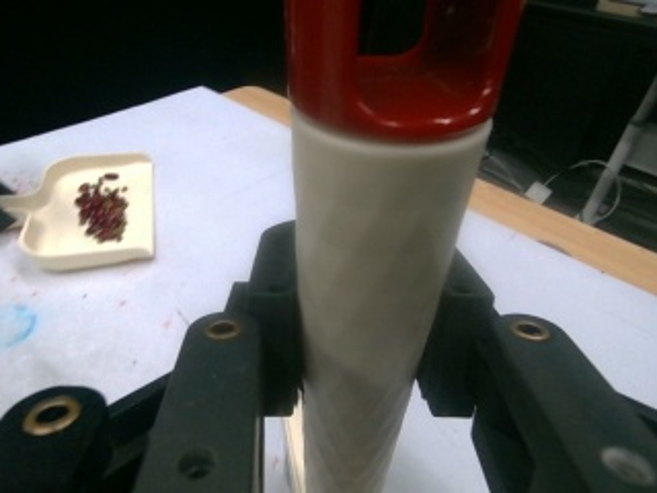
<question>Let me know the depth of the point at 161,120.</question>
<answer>58.6 centimetres</answer>
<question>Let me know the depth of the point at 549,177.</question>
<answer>171.2 centimetres</answer>
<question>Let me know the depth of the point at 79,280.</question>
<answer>35.4 centimetres</answer>
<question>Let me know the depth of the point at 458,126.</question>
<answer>5.2 centimetres</answer>
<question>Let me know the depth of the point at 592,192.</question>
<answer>157.5 centimetres</answer>
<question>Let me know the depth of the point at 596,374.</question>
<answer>6.2 centimetres</answer>
